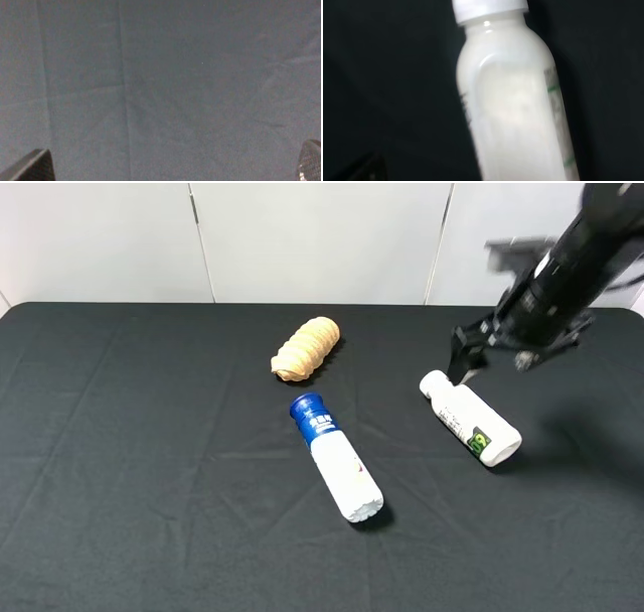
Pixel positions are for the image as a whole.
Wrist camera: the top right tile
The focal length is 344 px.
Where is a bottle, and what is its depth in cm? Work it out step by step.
Position in the image: (513, 109)
Endpoints: (465, 111), (560, 90)
Size in the image = sqrt((560 - 465)^2 + (111 - 90)^2) = 97 px
Actual size ≈ 4.9 cm
Distance = focal length * actual size / size in the image = 344 * 4.9 / 97 = 17.4 cm
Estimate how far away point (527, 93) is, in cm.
16.1
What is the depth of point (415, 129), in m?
0.21
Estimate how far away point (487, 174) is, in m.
0.17
